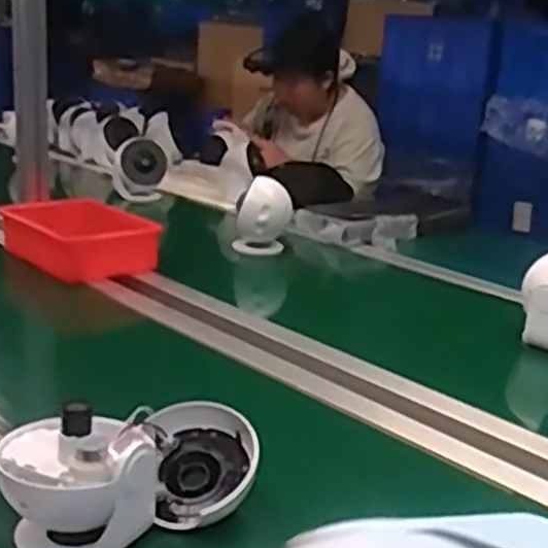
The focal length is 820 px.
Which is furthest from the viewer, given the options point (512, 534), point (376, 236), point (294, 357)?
point (376, 236)

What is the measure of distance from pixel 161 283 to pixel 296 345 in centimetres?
36.2

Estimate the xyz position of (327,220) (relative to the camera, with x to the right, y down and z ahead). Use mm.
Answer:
(104, -103, 1596)

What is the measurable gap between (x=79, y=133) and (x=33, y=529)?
1771mm

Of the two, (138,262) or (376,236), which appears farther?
(376,236)

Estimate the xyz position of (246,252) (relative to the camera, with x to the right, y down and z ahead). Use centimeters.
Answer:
(-5.1, -4.0, 155.2)

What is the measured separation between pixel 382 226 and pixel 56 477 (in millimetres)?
1094

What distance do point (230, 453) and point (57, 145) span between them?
5.820 feet

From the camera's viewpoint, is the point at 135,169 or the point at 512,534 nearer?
the point at 512,534

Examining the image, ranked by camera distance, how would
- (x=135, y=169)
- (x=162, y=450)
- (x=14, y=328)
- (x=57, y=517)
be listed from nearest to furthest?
(x=57, y=517)
(x=162, y=450)
(x=14, y=328)
(x=135, y=169)

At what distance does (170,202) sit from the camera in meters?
2.153

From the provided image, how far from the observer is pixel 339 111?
2.213 meters

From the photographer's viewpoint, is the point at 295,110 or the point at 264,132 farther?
the point at 264,132

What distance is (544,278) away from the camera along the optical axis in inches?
43.30

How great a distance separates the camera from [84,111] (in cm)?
229.9

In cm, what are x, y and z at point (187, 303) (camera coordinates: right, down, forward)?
(-12.6, 4.3, 120.2)

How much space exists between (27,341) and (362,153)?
3.840 feet

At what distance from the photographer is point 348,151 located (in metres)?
2.193

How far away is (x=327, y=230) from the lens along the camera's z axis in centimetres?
159.9

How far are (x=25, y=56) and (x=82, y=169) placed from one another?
993 mm

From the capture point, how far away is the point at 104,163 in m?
2.329

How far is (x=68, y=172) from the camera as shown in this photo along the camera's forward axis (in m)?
2.344

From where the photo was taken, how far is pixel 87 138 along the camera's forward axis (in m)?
2.288
